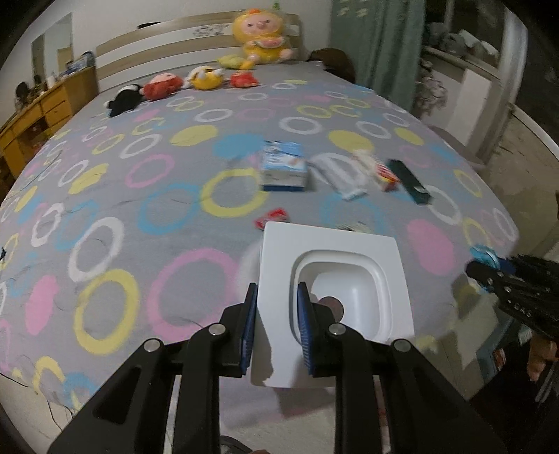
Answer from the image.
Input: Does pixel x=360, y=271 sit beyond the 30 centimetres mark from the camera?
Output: no
